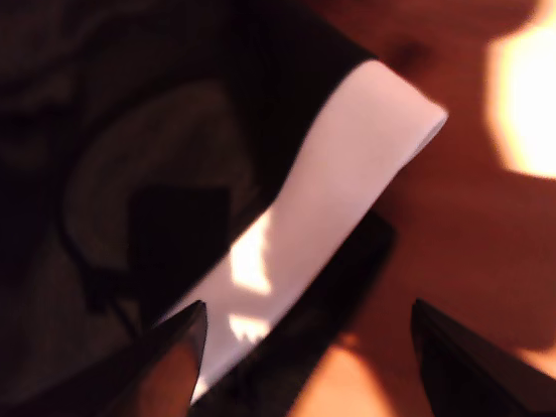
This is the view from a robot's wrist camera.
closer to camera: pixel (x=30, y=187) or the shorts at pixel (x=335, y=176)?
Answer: shorts at pixel (x=335, y=176)
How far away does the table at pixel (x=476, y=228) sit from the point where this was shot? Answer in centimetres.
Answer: 15.1
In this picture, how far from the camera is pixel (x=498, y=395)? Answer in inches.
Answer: 3.3
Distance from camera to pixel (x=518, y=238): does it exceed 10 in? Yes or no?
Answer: No
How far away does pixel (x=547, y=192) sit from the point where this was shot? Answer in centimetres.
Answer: 14.0
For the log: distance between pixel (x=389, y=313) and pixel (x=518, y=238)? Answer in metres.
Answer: 0.054
